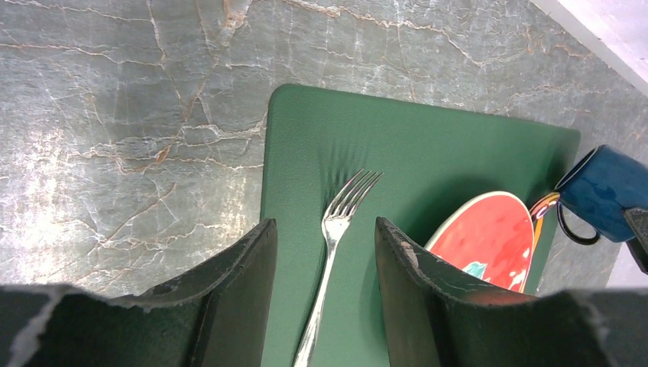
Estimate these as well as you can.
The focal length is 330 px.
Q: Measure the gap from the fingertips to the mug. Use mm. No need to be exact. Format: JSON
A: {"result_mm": 373}
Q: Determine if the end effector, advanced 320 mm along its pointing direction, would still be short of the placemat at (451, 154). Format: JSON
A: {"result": false}
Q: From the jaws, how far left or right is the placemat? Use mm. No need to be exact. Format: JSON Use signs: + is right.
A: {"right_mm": 114}
